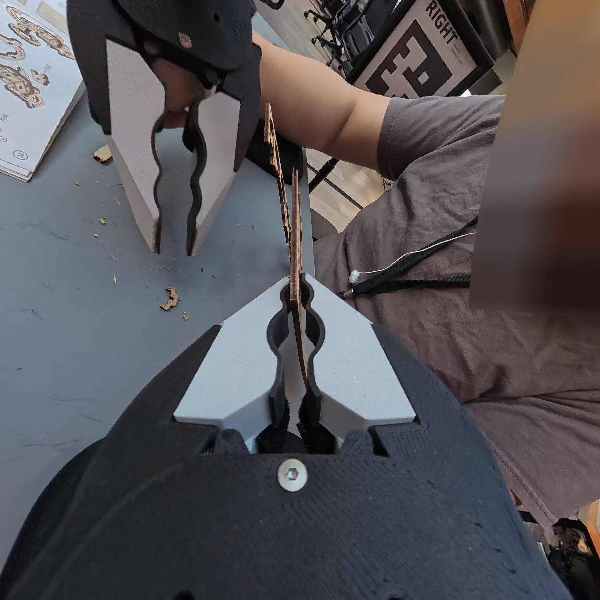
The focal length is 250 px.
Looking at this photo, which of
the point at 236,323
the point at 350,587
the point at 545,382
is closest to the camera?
the point at 350,587

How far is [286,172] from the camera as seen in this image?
14.33 inches

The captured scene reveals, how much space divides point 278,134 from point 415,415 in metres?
0.425

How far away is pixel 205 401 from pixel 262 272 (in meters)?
0.220

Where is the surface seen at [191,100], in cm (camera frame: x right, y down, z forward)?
(-7.4, -13.7, 17.3)

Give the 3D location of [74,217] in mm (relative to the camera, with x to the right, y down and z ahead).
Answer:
(-158, -58, 177)

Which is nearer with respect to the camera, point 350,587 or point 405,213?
point 350,587

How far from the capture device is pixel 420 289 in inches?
12.51

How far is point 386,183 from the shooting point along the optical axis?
335.2 centimetres

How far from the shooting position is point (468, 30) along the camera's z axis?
0.560 m

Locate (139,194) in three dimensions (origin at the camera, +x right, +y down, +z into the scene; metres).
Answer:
(-0.093, -0.061, 0.146)

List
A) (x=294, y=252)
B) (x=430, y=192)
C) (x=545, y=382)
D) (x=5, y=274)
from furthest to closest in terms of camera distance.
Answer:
(x=430, y=192) > (x=545, y=382) > (x=5, y=274) > (x=294, y=252)

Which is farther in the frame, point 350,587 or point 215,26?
point 215,26

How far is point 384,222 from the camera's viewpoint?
0.361 meters

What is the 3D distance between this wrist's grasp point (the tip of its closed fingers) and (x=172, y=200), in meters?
0.165

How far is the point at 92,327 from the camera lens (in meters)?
0.162

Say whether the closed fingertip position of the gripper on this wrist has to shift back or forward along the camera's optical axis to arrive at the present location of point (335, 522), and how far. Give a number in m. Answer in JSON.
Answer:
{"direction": "back", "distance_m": 0.109}

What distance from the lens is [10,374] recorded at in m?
0.132

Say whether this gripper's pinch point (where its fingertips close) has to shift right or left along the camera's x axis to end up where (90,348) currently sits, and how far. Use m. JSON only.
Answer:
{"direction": "left", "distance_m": 0.130}

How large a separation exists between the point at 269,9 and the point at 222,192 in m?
4.077

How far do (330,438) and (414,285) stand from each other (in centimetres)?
20.7

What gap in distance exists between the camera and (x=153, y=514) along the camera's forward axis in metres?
0.045

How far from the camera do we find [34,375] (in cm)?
13.7

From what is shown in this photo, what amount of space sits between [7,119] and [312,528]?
27.8 cm

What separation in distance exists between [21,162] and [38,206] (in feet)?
0.099

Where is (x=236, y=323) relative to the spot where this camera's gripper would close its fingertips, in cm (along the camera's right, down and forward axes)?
(-2.4, 2.3, -5.6)

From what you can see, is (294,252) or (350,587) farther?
(294,252)
